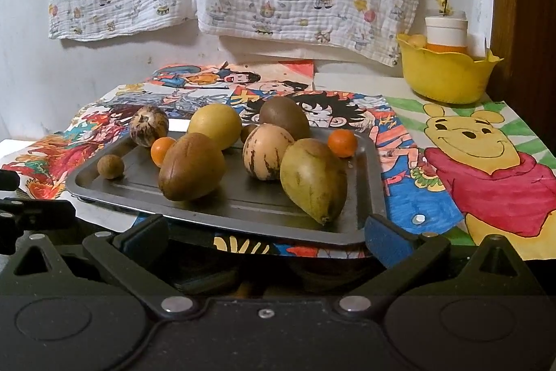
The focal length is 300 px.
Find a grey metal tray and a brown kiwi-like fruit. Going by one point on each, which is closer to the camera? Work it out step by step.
Grey metal tray: pixel (248, 205), depth ≈ 26.1 cm
Brown kiwi-like fruit: pixel (280, 111), depth ≈ 33.2 cm
Depths: 26.1 < 33.2
Answer: grey metal tray
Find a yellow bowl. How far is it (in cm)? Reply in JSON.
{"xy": [442, 76], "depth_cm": 43.8}
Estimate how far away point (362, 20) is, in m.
0.564
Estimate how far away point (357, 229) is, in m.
0.219
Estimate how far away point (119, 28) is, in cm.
68.2
